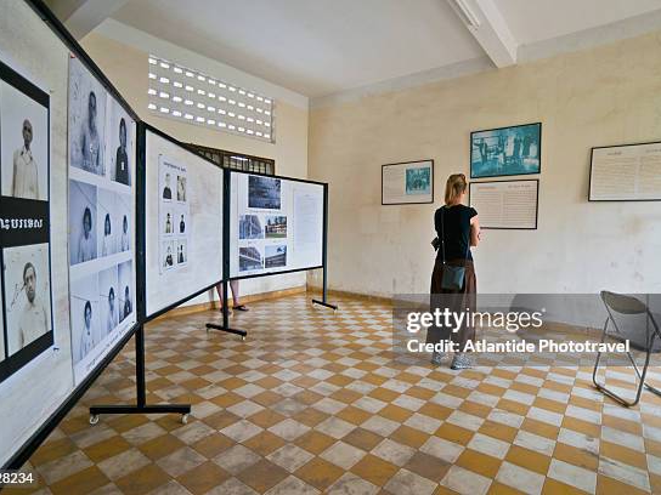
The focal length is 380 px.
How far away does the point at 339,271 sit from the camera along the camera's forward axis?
665 cm

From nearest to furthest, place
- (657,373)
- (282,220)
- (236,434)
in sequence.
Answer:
(236,434) → (657,373) → (282,220)

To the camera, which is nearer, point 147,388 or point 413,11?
point 147,388

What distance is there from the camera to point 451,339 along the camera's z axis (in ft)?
11.1

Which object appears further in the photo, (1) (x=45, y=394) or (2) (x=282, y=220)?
(2) (x=282, y=220)

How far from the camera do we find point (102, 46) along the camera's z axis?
13.8 ft

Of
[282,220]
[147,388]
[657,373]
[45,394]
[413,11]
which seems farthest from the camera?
[282,220]

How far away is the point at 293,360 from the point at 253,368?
0.38 m

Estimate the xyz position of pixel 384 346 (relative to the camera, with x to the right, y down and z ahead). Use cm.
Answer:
(56, 104, 395)

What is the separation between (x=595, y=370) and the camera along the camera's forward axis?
10.0 ft

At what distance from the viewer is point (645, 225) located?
4027mm

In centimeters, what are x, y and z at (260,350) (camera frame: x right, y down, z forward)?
(-70, 102, 374)

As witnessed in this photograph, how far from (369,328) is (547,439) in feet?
8.37

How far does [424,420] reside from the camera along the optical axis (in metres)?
2.42

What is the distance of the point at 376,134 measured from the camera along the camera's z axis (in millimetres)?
6093

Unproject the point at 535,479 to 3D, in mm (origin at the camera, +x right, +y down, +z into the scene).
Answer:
(1006, 1145, 1867)

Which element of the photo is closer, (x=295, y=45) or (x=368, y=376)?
(x=368, y=376)

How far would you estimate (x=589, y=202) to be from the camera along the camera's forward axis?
431cm

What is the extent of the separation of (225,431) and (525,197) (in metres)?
4.29

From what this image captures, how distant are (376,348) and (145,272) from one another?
8.12 feet

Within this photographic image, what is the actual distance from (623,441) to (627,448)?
88 mm

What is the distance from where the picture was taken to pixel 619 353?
151 inches

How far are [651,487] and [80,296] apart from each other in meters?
2.65
